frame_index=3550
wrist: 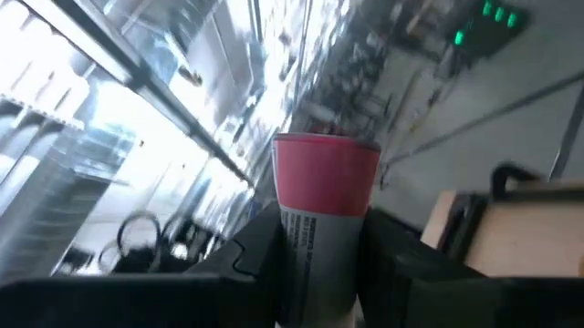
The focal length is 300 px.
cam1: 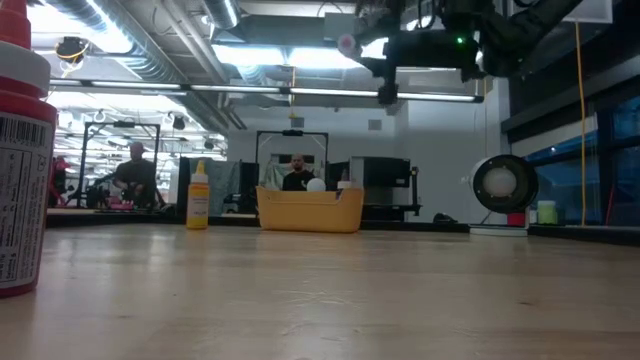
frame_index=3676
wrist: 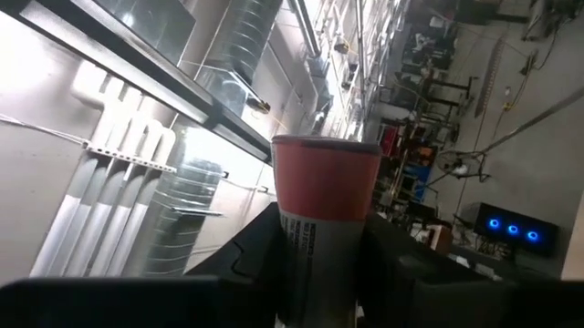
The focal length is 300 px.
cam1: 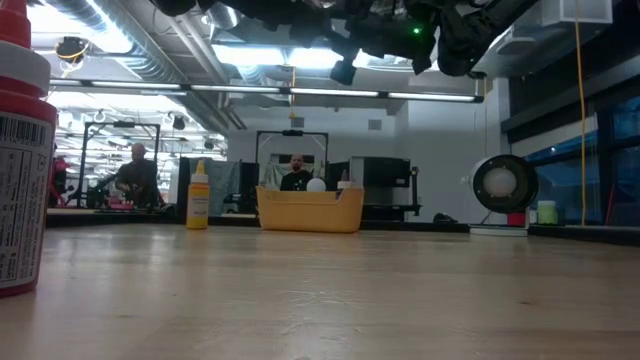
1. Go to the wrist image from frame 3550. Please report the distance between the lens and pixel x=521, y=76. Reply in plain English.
Estimated at 257 cm.
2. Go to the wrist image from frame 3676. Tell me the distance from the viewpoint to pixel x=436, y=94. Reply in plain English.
I'd estimate 524 cm.
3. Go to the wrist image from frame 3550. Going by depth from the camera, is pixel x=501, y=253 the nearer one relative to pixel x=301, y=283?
No.
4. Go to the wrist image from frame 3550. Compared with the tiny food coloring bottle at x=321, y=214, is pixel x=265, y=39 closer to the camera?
No.
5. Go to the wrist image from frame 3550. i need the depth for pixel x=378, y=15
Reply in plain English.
It's 431 cm away.
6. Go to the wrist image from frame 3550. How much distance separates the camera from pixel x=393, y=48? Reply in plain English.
Maybe 478 cm.
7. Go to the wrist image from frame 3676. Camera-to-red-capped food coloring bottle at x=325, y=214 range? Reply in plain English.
It's 8 cm away.
